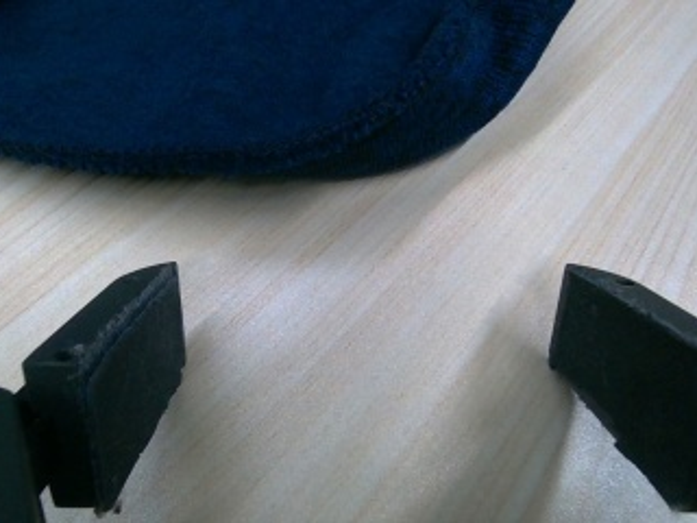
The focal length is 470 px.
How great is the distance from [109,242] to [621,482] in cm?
12.4

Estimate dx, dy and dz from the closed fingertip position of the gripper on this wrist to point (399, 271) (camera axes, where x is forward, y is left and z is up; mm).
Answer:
(1, -8, 5)

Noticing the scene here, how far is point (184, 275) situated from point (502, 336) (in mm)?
75

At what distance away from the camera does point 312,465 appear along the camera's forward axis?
0.307 feet

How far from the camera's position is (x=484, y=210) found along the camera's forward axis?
0.12 metres

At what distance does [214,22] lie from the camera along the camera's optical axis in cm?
14.6

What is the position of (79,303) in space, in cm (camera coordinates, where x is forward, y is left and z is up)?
(10.7, 6.3, -1.0)

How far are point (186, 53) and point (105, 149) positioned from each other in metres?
0.04

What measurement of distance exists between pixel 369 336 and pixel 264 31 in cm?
10.0

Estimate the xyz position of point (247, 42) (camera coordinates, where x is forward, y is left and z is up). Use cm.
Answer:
(14.2, 3.1, 6.6)

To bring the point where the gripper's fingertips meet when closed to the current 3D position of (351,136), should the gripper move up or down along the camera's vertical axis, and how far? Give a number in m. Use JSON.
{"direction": "up", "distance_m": 0.038}

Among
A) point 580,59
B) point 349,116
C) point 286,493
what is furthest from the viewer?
point 580,59

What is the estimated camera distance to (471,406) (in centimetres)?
10.1

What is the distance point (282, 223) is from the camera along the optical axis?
11.9 centimetres

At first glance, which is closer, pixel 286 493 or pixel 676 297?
pixel 286 493

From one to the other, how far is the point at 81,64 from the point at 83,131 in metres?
0.02

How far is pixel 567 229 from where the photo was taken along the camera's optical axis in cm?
12.2

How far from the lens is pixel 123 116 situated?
125 mm

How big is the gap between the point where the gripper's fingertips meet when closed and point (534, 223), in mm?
47

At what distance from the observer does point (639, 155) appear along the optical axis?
0.14 m

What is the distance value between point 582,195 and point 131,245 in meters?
0.12

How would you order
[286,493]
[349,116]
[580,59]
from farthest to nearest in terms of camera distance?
[580,59]
[349,116]
[286,493]

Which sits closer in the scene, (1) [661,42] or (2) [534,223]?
(2) [534,223]

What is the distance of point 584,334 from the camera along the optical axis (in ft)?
0.28

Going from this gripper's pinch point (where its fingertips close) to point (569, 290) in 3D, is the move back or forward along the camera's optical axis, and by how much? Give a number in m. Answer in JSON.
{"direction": "back", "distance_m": 0.026}

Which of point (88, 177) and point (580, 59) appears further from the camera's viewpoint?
point (580, 59)

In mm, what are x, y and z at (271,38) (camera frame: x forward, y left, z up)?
(143, 24, 68)
